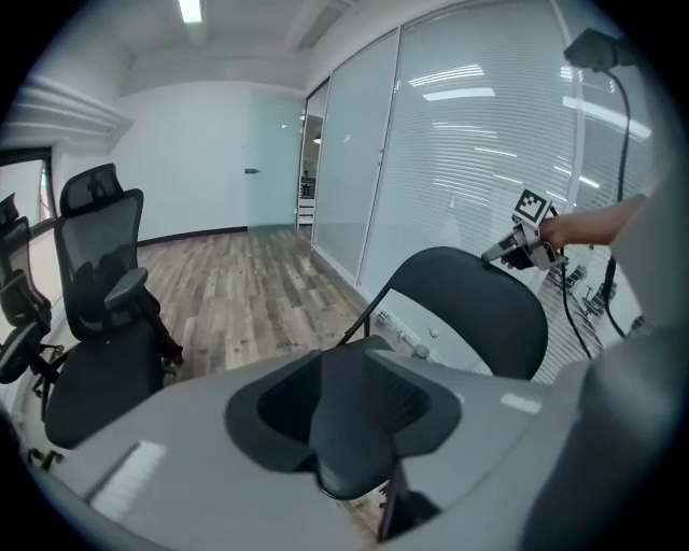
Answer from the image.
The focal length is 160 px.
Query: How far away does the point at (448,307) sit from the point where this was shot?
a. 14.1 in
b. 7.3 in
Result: a
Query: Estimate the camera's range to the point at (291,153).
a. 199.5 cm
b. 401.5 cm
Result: a
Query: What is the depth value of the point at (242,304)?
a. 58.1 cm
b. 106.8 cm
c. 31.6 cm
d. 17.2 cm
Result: b
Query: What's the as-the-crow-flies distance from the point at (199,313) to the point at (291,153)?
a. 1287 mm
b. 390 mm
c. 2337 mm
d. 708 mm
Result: c
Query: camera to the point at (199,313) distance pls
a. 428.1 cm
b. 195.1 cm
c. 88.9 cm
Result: c
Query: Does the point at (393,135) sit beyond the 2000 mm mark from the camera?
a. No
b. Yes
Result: a
